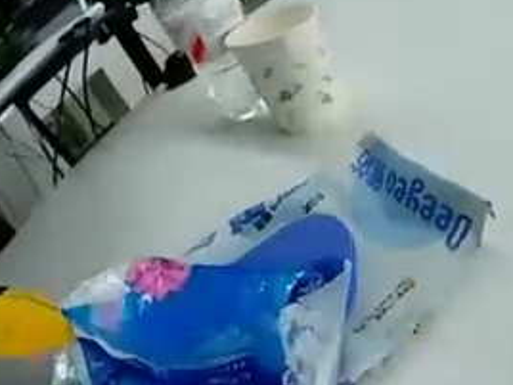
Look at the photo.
I'm curious how wide the paper cup located at (278, 46) is. Give it in m.
The paper cup located at (278, 46) measures 0.053 m across.

Find the distance between the paper cup located at (278, 46) and the camera. Give it in m.
The paper cup located at (278, 46) is at a depth of 0.235 m.

